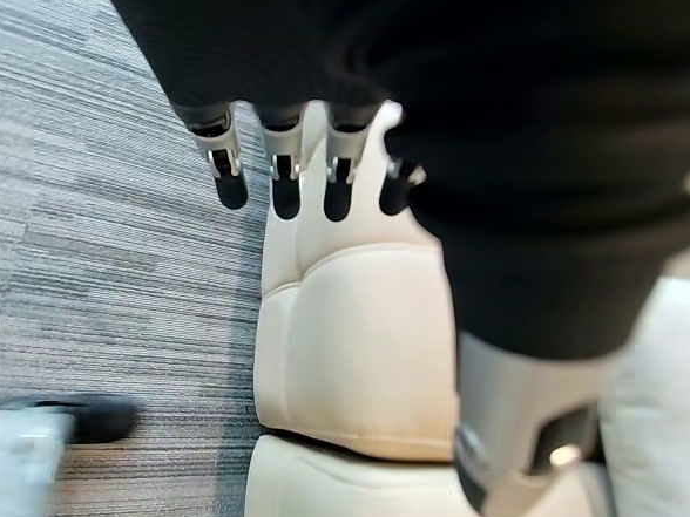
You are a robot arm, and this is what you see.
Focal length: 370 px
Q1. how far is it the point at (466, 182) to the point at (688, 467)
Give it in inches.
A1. 19.2 inches

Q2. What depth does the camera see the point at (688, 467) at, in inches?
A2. 13.9 inches

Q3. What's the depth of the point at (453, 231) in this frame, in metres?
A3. 0.063 metres

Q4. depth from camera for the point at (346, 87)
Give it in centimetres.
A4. 7.7 centimetres

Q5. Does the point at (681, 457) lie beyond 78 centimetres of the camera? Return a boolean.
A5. false

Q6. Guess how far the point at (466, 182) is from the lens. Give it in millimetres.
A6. 58 millimetres

